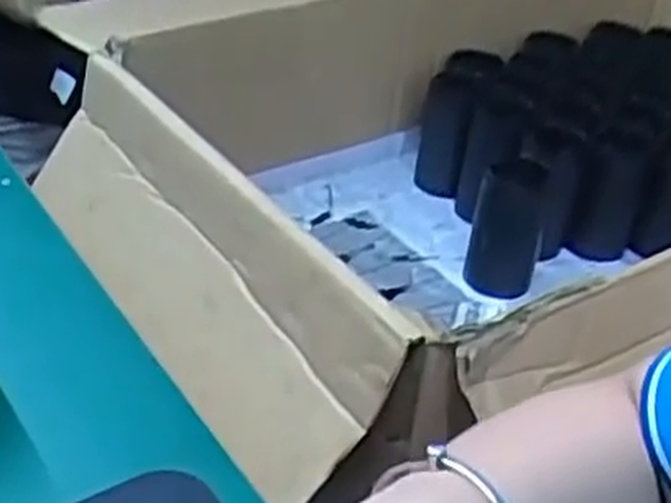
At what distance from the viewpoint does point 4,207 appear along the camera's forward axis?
68.7 centimetres

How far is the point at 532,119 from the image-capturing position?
0.877 metres

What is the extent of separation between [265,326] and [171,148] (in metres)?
0.150

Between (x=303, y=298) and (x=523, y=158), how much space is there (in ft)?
1.125

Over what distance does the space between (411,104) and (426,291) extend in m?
0.395

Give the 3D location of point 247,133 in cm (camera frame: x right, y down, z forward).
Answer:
(-9.6, -12.7, 108.8)

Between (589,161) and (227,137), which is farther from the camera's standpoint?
(227,137)

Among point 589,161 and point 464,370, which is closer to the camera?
point 464,370

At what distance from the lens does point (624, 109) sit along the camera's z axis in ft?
2.985

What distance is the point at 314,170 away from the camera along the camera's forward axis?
925 millimetres

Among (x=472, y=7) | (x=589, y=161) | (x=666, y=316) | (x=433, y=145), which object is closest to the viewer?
(x=666, y=316)

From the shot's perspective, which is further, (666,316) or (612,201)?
(612,201)

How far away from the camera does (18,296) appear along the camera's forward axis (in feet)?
1.982

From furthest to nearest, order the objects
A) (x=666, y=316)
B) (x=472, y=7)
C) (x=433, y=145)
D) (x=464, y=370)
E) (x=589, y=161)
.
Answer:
(x=472, y=7)
(x=433, y=145)
(x=589, y=161)
(x=666, y=316)
(x=464, y=370)

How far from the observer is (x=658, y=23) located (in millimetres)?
1132

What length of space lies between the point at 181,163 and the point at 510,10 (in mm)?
572

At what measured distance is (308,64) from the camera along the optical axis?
3.224ft

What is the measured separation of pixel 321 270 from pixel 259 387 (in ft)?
0.239

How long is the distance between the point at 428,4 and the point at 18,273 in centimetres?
52.6

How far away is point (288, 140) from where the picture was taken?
3.762 feet

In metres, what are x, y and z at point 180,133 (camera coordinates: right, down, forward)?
(-0.099, -0.075, 0.638)

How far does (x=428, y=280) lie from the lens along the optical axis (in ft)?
2.761

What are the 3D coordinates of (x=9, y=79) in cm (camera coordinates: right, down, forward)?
(-37.9, -20.0, 114.2)
